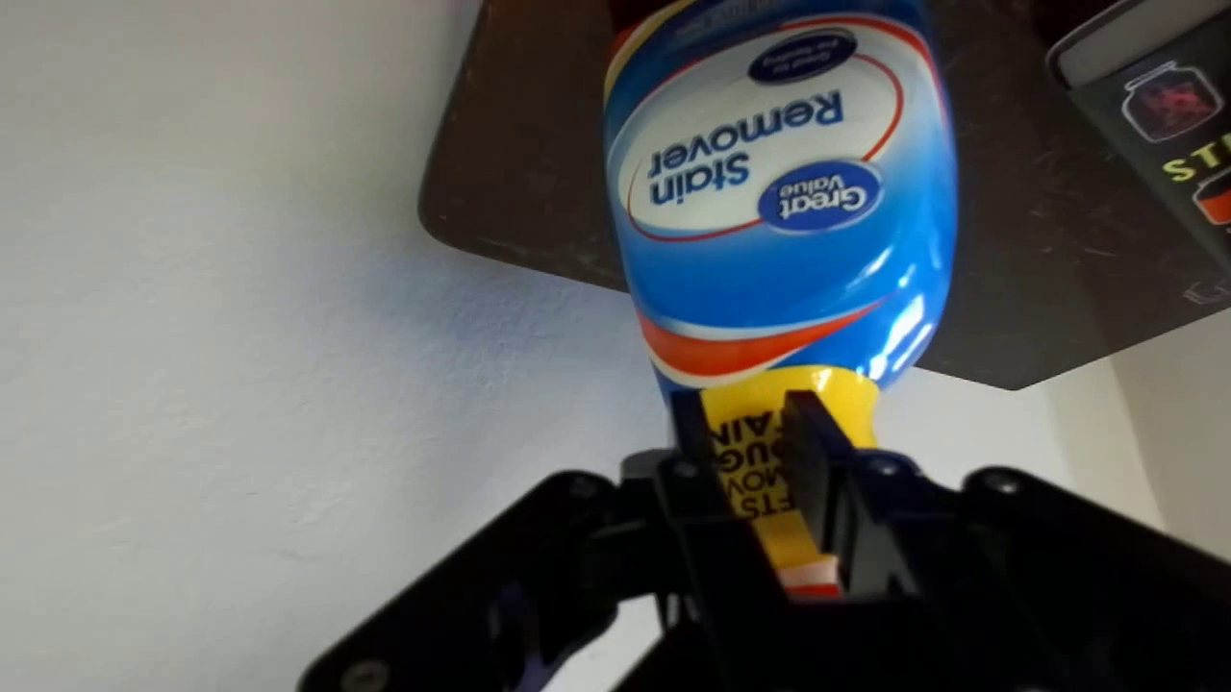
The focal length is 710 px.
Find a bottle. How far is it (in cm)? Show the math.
Position in the image: (780, 133)
Opposite edges: (632, 295), (945, 295)
Size in pixels = 945 - 632 = 313 px
Physical size ≈ 8.0 cm
Distance from the camera = focal length · physical size / size in pixels = 710 · 8.0 / 313 = 18.1 cm
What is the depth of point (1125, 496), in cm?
105.9
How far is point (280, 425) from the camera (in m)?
0.56
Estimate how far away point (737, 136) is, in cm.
18.3
